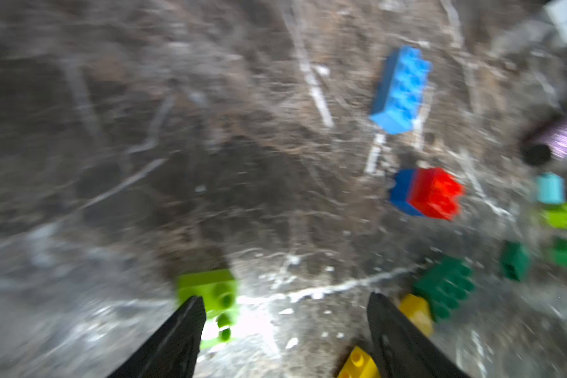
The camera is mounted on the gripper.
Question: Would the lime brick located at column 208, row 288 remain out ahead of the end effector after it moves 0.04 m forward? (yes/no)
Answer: No

